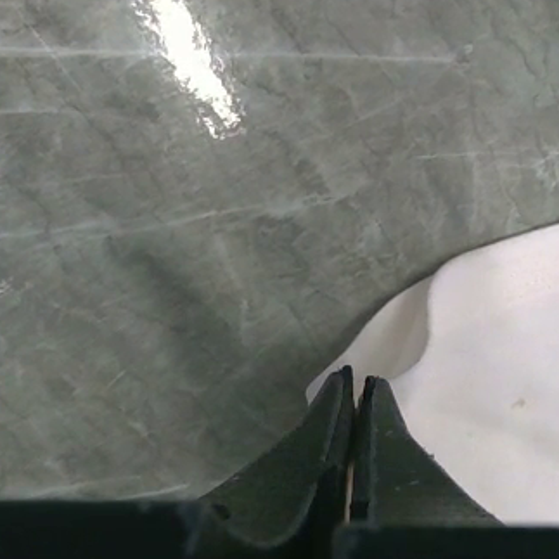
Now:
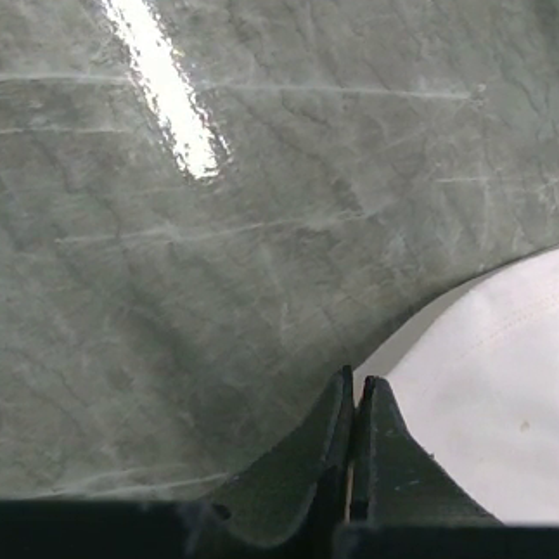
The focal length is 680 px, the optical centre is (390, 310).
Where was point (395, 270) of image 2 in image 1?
[370, 260]
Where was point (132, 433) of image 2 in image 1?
[78, 445]
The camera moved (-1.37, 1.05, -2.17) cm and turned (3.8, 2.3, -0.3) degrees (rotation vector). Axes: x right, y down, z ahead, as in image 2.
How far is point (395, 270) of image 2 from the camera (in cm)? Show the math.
In image 1: (370, 260)
Lens distortion: small
With the camera's turn undone = (370, 260) rotated by (-3.8, -2.3, 0.3) degrees = (343, 305)
Parallax in x = 343 - 395 = -52 px
Pixels from centre = 343 - 390 = -47 px
Depth = (focal length · move right - pixels from centre · move ahead) / parallax = (680 · (-1.37) - (-47) · (-2.17)) / (-52) = (-931.6 - 101.99) / (-52) = -1033.59 / (-52) = 19.9 cm
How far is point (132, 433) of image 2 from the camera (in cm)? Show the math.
In image 1: (78, 445)
Lens distortion: small
With the camera's turn undone = (78, 445) rotated by (-3.8, -2.3, 0.3) degrees = (38, 494)
Parallax in x = 38 - 132 = -94 px
Pixels from centre = 38 - 390 = -352 px
Depth = (focal length · move right - pixels from centre · move ahead) / parallax = (680 · (-1.37) - (-352) · (-2.17)) / (-94) = (-931.6 - 763.84) / (-94) = -1695.44 / (-94) = 18.0 cm
